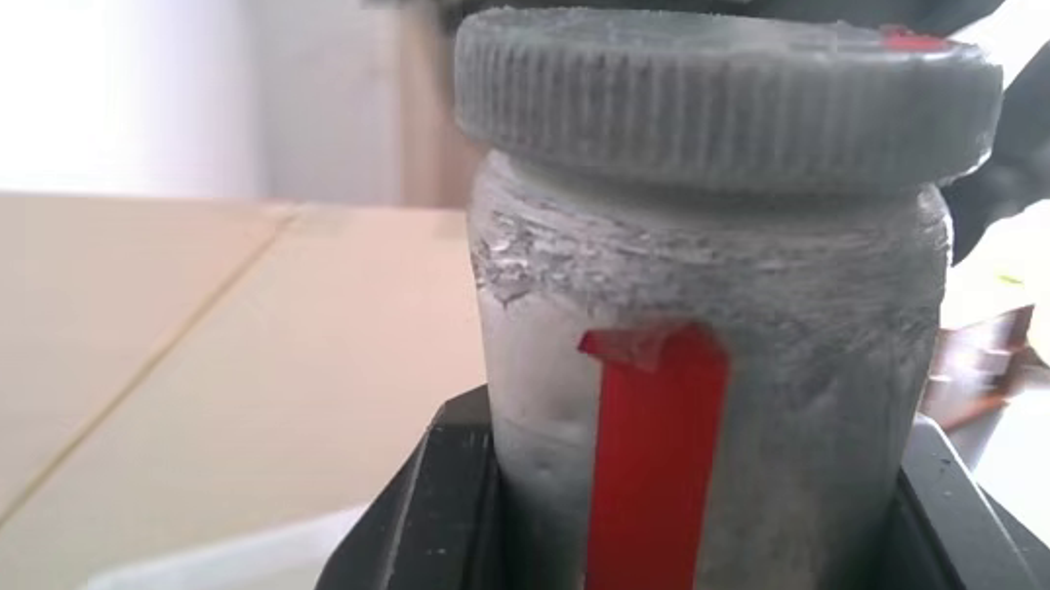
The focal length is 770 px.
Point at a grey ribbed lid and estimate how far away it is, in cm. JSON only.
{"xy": [607, 120], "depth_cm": 5.5}
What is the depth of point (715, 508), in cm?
6.2
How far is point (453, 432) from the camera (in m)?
0.076
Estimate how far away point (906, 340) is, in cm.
6.3
